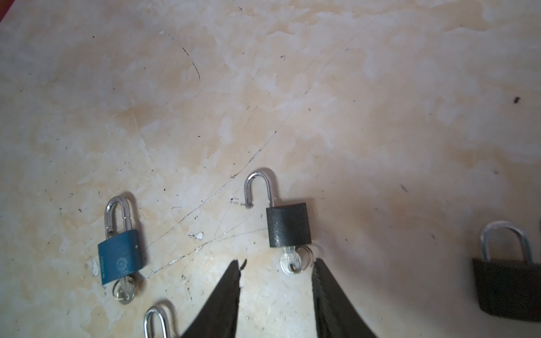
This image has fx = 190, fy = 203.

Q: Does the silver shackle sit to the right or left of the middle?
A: left
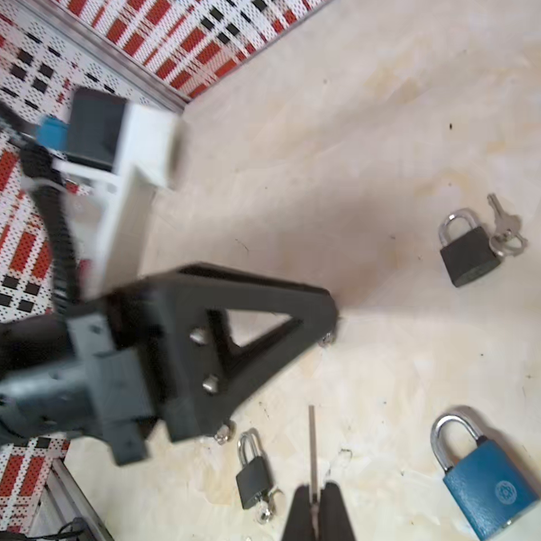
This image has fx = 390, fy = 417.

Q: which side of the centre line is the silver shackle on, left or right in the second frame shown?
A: right
